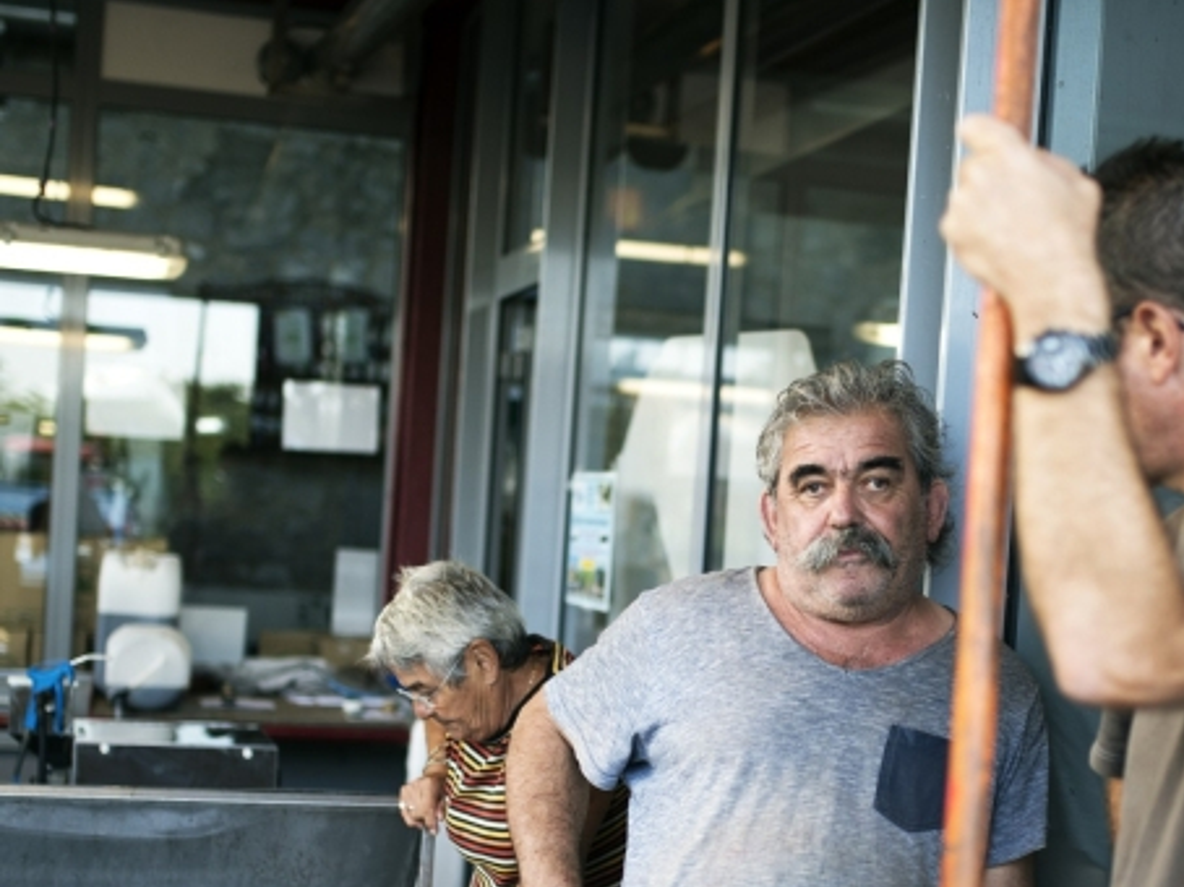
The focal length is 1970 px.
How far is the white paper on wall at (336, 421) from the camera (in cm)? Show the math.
Endpoints: (282, 416), (380, 416)
True span ≈ 37.5 cm
Apparent span = 380 − 282 = 98 px
Distance from the camera = focal length × true span / apparent span = 1970 × 37.5 / 98 = 753.8 cm
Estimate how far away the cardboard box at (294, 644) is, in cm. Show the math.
Endpoints: (256, 643), (322, 643)
True span ≈ 24.5 cm
Apparent span = 322 − 256 = 66 px
Distance from the camera = focal length × true span / apparent span = 1970 × 24.5 / 66 = 731.3 cm
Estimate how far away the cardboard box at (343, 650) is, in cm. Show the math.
Endpoints: (317, 650), (368, 650)
True span ≈ 19.0 cm
Apparent span = 368 − 317 = 51 px
Distance from the camera = focal length × true span / apparent span = 1970 × 19.0 / 51 = 733.9 cm
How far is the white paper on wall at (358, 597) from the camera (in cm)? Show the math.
Endpoints: (358, 548), (353, 636)
True span ≈ 33.8 cm
Apparent span = √((358 − 353)² + (636 − 548)²) = 88 px
Distance from the camera = focal length × true span / apparent span = 1970 × 33.8 / 88 = 756.7 cm
